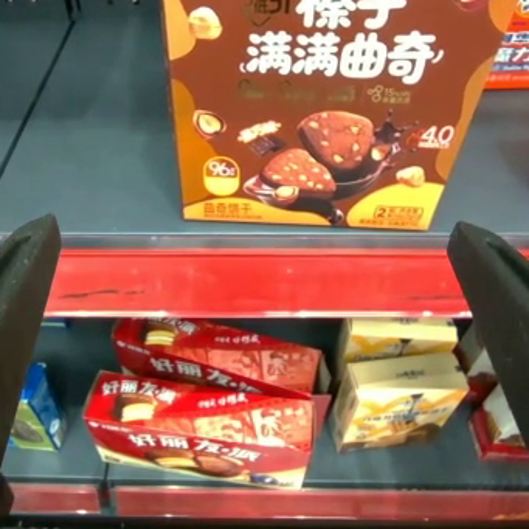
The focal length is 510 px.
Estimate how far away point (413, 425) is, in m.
0.571
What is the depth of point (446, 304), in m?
0.285
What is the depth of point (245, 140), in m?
0.238
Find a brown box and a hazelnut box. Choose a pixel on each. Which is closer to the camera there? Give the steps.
Brown box: at (402, 394), depth ≈ 52.3 cm
Hazelnut box: at (329, 61), depth ≈ 20.6 cm
Comparison: 20.6 < 52.3
Closer: hazelnut box
